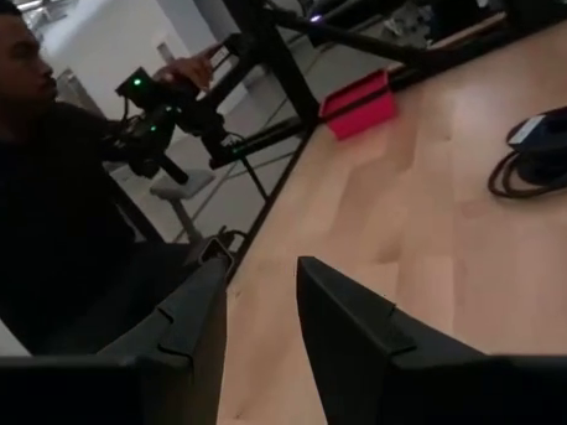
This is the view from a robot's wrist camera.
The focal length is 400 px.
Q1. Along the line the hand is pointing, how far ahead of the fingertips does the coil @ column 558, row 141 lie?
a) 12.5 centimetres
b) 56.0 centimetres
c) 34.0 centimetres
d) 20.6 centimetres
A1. d)

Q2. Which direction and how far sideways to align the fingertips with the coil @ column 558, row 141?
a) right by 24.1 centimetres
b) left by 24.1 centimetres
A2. a)

